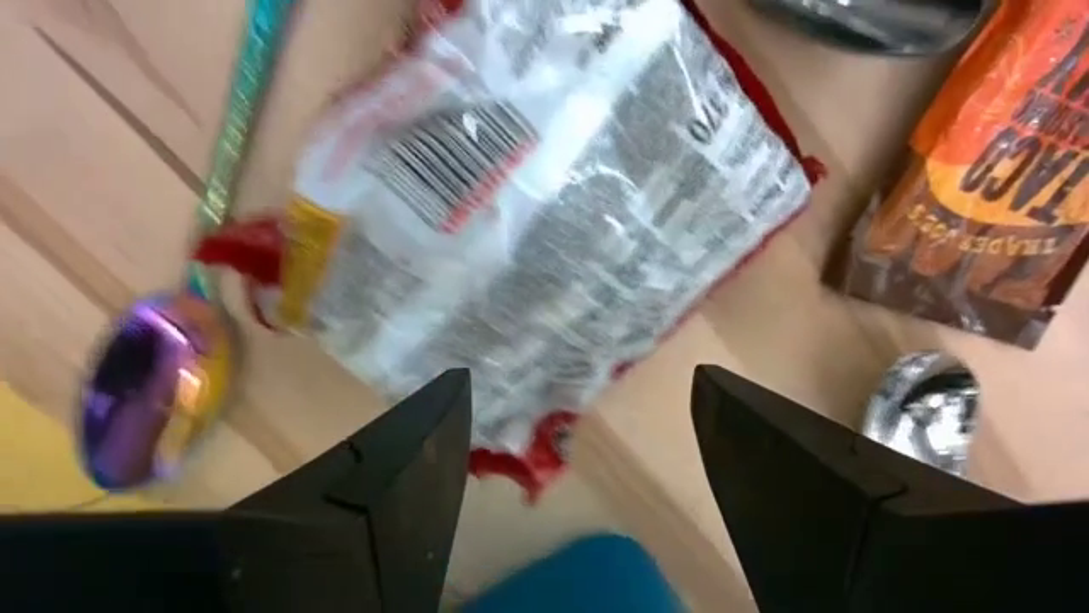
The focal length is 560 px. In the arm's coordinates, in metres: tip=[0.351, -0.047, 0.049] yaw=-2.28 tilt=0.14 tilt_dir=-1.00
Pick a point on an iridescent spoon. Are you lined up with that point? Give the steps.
Iridescent spoon: pixel (160, 380)
Where the gripper would land: (583, 360)
Error right in the image ≈ -0.110 m
Error up in the image ≈ -0.010 m
Image right, in the arm's axes = (cos(yaw), sin(yaw)) = (cos(-2.28), sin(-2.28)) = (-0.651, -0.759)
Image up, in the arm's axes = (-sin(yaw), cos(yaw)) = (0.759, -0.651)
Move = error right × image right + error up × image up = -0.110 × (-0.651, -0.759) + (-0.010) × (0.759, -0.651) = (0.064, 0.090) m
Goal = tip + move = (0.351, -0.047) + (0.064, 0.090) = (0.415, 0.043) m
Distance to move = √(0.064² + 0.090²) = 0.110 m
Lined up (within 0.02 m)? 0.110 ≥ 0.02, so no
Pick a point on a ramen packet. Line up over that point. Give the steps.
Ramen packet: pixel (553, 172)
Where the gripper would land: (583, 360)
Error right in the image ≈ -0.008 m
Error up in the image ≈ 0.043 m
Image right, in the arm's axes = (cos(yaw), sin(yaw)) = (cos(-2.28), sin(-2.28)) = (-0.651, -0.759)
Image up, in the arm's axes = (-sin(yaw), cos(yaw)) = (0.759, -0.651)
Move = error right × image right + error up × image up = -0.008 × (-0.651, -0.759) + 0.043 × (0.759, -0.651) = (0.038, -0.022) m
Goal = tip + move = (0.351, -0.047) + (0.038, -0.022) = (0.389, -0.069) m
Distance to move = √(0.038² + (-0.022)²) = 0.044 m
Lined up already (within 0.02 m)? 0.044 ≥ 0.02, so no
